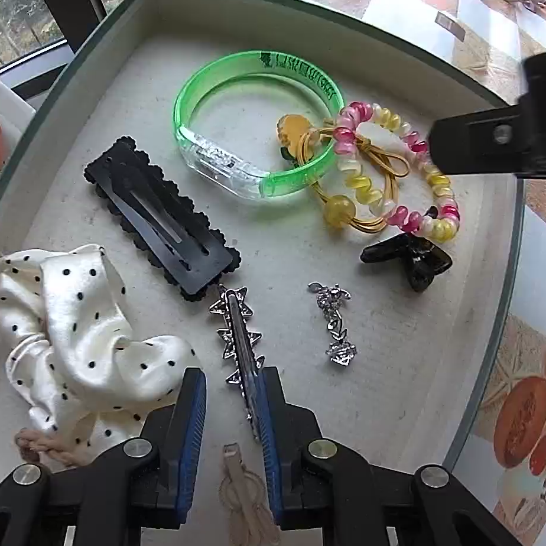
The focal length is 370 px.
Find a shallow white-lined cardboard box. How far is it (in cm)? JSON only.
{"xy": [135, 59], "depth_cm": 16.7}
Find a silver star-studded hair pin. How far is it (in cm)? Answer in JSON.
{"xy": [238, 337], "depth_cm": 13.9}
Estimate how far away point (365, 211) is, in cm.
15.0
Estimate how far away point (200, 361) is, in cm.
14.0
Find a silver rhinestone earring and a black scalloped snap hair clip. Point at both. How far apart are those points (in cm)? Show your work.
Silver rhinestone earring: at (332, 322), depth ≈ 14.5 cm
Black scalloped snap hair clip: at (158, 218), depth ≈ 14.8 cm
Offset in the image plane ≈ 8.3 cm
Depth offset = 14.8 − 14.5 = 0.3 cm
Straight-line distance = √(offset in the image plane² + depth offset²) = √(8.3² + 0.3²) = 8.3 cm
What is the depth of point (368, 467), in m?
0.067
